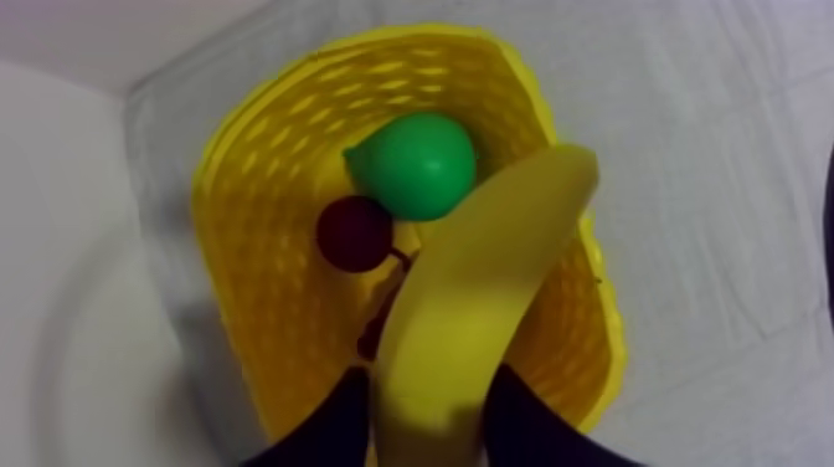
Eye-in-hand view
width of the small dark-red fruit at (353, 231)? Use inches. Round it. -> 2
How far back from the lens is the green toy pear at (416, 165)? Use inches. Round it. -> 11
